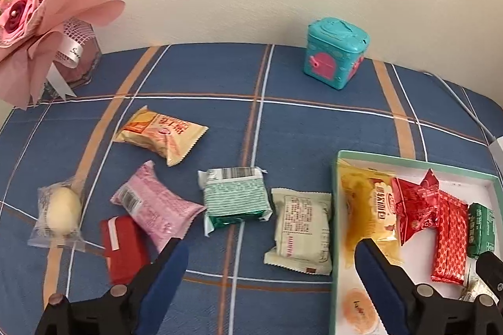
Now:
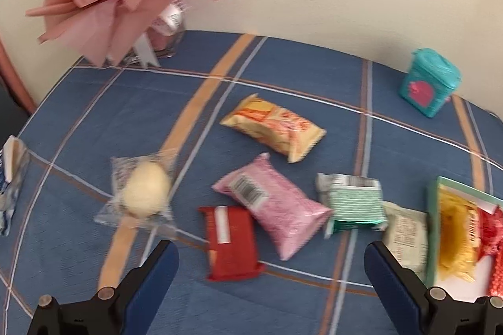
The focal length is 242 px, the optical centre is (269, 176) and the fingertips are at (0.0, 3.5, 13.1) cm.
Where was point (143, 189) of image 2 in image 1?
[55, 211]
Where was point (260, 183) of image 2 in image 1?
[136, 191]
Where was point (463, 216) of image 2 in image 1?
[368, 191]
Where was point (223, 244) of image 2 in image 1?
[115, 250]
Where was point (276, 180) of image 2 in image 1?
[149, 185]
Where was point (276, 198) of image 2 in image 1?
[147, 203]
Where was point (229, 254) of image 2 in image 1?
[120, 259]
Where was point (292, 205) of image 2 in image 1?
[160, 207]
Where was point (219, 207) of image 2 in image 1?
[112, 218]
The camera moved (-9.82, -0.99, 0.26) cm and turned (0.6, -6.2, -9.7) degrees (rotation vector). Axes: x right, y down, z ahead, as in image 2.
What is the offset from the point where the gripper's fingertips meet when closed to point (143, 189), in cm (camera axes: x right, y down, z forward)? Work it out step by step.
In image 1: (55, 211)
Lens distortion: too large to triangulate
Estimated depth ≈ 20.8 cm
Right of the camera ≈ -12.1 cm
Down from the camera ≈ 1.2 cm
From the fingertips = (right, down, depth) - fingertips = (-12.1, 1.2, 20.8) - (0.0, 3.5, 13.1) = (-12.1, -2.3, 7.7) cm
Between the fingers? no
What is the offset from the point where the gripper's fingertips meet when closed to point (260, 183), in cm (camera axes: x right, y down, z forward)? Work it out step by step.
In image 1: (136, 191)
Lens distortion: too large to triangulate
Estimated depth ≈ 22.0 cm
Right of the camera = (x - centre x) * depth / focal length = (260 - 269) * 22.0 / 242 = -0.8 cm
Down from the camera = (y - centre y) * depth / focal length = (183 - 176) * 22.0 / 242 = 0.6 cm
From the fingertips = (right, down, depth) - fingertips = (-0.8, 0.6, 22.0) - (0.0, 3.5, 13.1) = (-0.8, -2.9, 8.9) cm
Between the fingers? no
